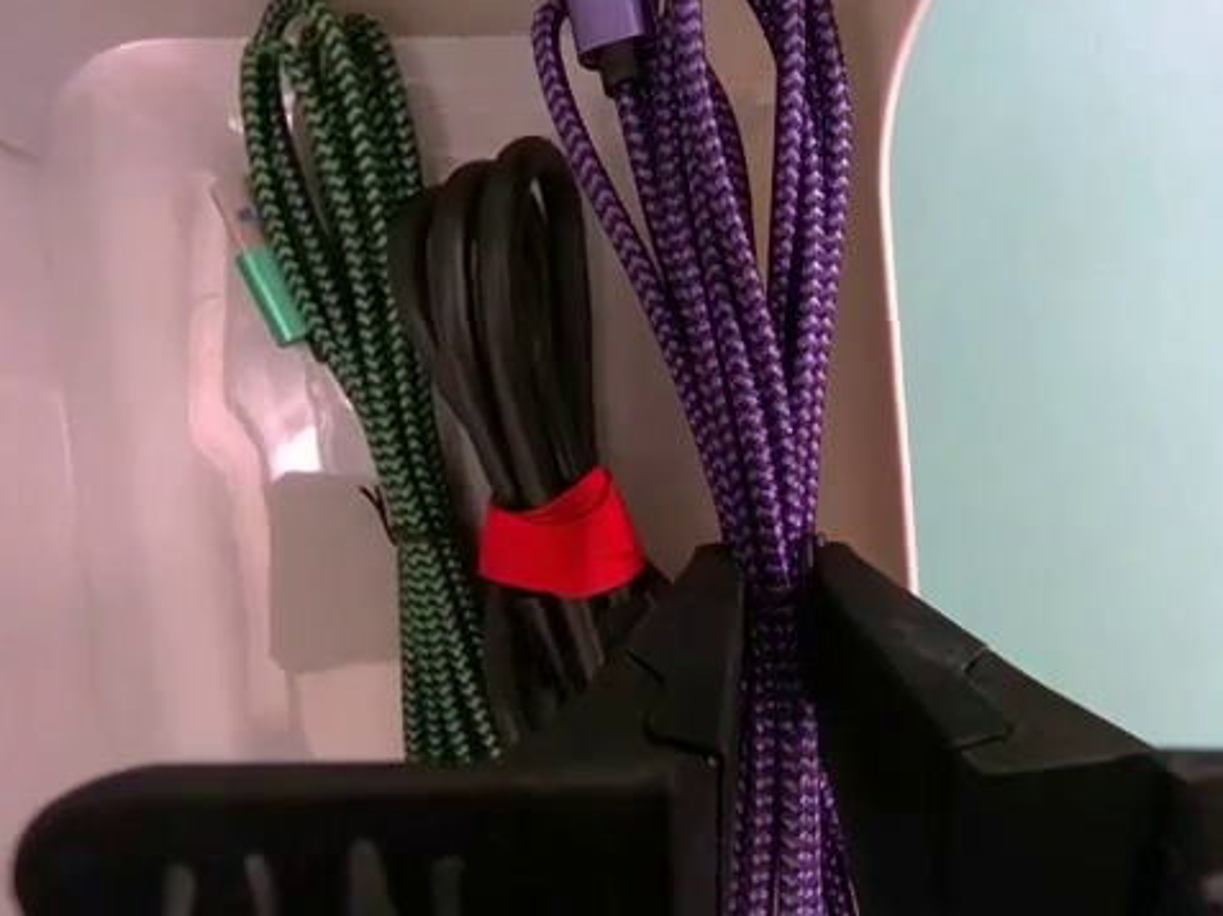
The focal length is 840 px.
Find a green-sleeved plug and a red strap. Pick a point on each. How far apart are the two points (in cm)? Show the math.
Green-sleeved plug: at (257, 262), depth ≈ 14.4 cm
Red strap: at (557, 547), depth ≈ 13.5 cm
Gap across the image ≈ 7.3 cm
Depth gap = 14.4 - 13.5 = 0.9 cm
Straight-line distance = sqrt(gap across the image^2 + depth gap^2) = sqrt(7.3^2 + 0.9^2) = 7.4 cm
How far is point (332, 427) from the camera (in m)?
0.15
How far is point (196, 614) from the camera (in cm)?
14.9
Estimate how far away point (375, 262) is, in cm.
14.1
